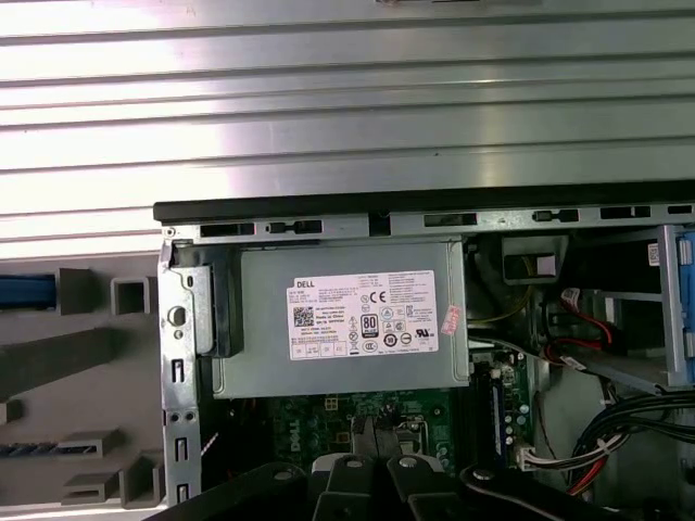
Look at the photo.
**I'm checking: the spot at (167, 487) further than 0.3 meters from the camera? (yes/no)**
No.

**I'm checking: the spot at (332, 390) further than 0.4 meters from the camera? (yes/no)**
No.

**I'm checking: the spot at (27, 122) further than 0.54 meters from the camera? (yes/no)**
No.

